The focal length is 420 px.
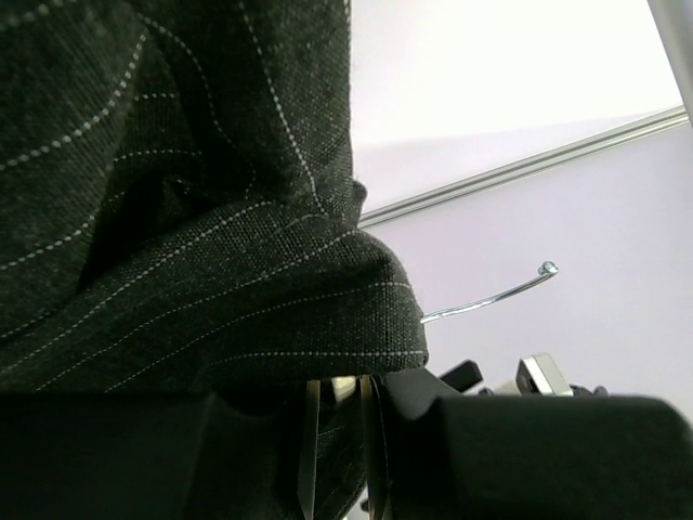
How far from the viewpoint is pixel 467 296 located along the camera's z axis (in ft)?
3.191

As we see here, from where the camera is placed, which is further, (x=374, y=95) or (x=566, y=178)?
(x=566, y=178)

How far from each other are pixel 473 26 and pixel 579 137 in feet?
1.686

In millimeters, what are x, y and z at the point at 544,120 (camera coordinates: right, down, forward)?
(400, -282, 832)

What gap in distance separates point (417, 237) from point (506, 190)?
239 millimetres

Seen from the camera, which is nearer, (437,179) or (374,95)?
(374,95)

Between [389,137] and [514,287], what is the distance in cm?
44.9

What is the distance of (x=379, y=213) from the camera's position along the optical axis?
3.562 feet

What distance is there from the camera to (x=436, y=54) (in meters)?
0.592

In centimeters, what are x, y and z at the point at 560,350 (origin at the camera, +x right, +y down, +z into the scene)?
(45.5, 19.0, 87.4)

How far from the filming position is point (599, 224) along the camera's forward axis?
897 mm

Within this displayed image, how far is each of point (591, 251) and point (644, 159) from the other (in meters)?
0.231

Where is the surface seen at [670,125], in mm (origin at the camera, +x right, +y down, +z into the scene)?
(698, -291, 879)

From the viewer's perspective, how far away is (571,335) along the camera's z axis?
2.861 ft

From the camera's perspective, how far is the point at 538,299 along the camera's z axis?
0.912 metres

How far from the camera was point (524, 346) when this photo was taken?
0.901 meters

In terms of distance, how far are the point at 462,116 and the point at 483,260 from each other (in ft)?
1.171

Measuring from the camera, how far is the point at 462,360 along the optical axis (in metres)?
0.944

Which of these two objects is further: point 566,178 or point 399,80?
point 566,178

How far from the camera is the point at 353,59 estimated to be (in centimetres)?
56.7

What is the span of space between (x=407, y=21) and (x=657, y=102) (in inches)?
26.03
